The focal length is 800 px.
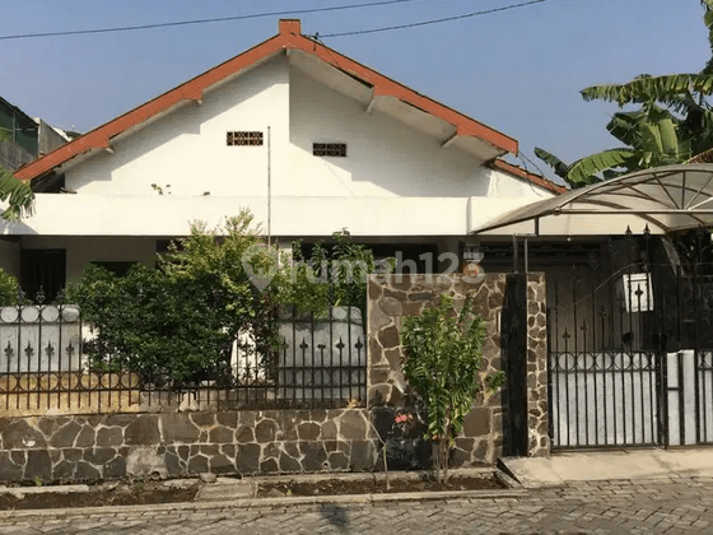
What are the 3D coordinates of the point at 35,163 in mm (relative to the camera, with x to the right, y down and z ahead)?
(-6121, -1976, 15260)

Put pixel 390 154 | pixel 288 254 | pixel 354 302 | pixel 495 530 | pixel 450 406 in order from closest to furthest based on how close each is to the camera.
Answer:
1. pixel 495 530
2. pixel 450 406
3. pixel 354 302
4. pixel 288 254
5. pixel 390 154

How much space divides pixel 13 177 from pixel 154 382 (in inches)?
243

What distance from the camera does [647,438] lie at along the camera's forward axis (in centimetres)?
961

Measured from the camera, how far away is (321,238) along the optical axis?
15.5 meters

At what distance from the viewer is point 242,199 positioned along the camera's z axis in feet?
48.5

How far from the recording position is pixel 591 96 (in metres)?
16.0

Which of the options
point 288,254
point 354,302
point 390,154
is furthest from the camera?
point 390,154

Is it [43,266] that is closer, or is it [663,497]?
[663,497]

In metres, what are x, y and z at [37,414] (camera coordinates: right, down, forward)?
(-3.58, 1.65, 9.00)

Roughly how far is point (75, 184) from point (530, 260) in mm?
9789

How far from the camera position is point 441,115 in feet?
52.0

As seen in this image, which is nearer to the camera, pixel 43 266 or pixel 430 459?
pixel 430 459

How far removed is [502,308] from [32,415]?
5535 mm

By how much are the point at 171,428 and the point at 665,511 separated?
5244mm

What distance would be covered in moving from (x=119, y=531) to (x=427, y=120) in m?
11.4

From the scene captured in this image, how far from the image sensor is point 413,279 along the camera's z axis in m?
9.42

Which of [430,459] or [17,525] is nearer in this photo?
[17,525]

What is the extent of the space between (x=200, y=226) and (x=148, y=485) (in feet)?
21.0

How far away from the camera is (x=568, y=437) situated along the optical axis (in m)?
9.50

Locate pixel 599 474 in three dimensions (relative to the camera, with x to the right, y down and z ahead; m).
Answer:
(2.65, 2.26, 8.70)

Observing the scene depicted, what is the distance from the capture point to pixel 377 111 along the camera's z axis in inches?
670

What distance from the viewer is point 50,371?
9.05 meters
